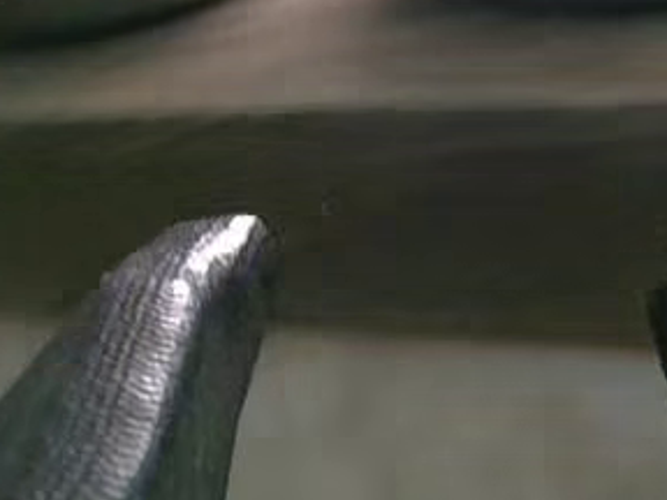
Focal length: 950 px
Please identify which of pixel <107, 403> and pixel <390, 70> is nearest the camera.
pixel <107, 403>
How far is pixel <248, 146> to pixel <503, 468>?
around 14.3 cm
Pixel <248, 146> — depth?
around 25.8 cm
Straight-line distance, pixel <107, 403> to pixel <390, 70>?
around 21.5 cm
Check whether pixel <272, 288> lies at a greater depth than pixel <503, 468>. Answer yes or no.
no
